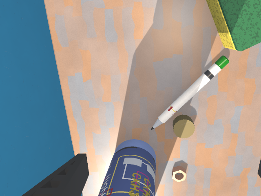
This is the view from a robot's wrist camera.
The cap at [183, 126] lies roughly 0.11 m from the fingertips.
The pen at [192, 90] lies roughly 0.11 m from the fingertips.
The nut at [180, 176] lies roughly 0.16 m from the fingertips.
